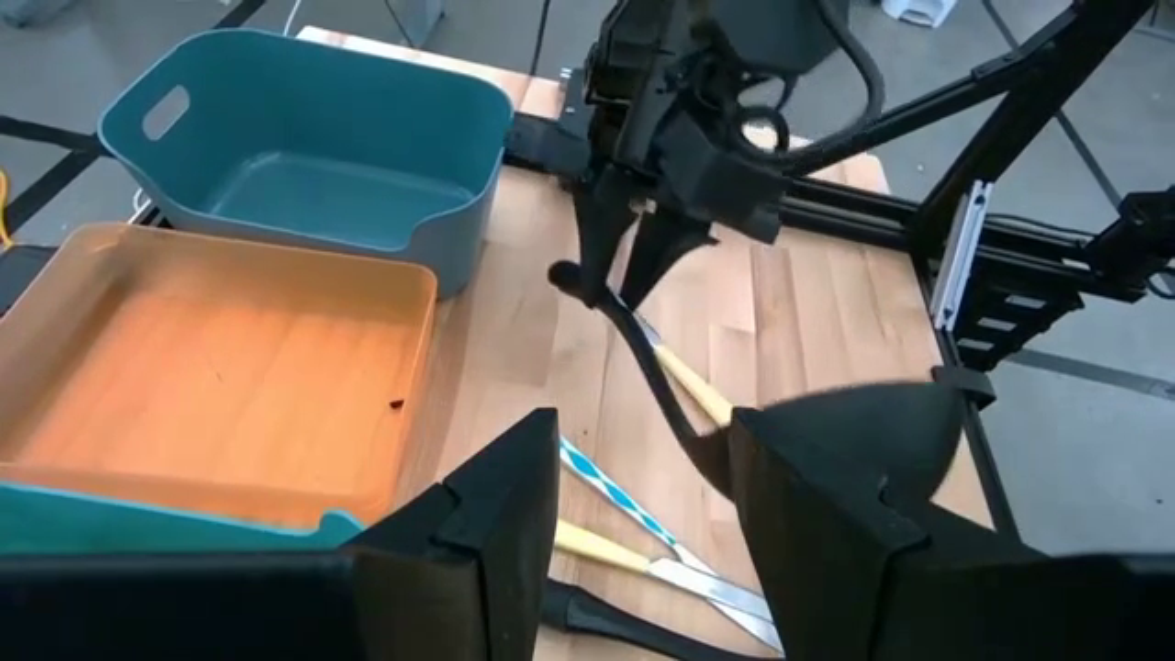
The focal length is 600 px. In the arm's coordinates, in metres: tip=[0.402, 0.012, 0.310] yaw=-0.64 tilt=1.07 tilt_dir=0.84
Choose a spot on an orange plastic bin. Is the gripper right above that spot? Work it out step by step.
Orange plastic bin: pixel (213, 357)
Where the gripper would land: below the picture
Gap right in the picture ≈ -0.250 m
Gap up in the picture ≈ 0.222 m
Picture right, in the arm's axes = (cos(yaw), sin(yaw)) = (cos(-0.64), sin(-0.64)) = (0.802, -0.597)
Picture up, in the arm's axes = (-sin(yaw), cos(yaw)) = (0.597, 0.802)
Move = gap right × picture right + gap up × picture up = -0.250 × (0.802, -0.597) + 0.222 × (0.597, 0.802) = (-0.068, 0.327) m
Goal = tip + move = (0.402, 0.012) + (-0.068, 0.327) = (0.334, 0.339) m
Distance to move = √((-0.068)² + 0.327²) = 0.334 m
Lined up (within 0.02 m)? 0.334 ≥ 0.02, so no
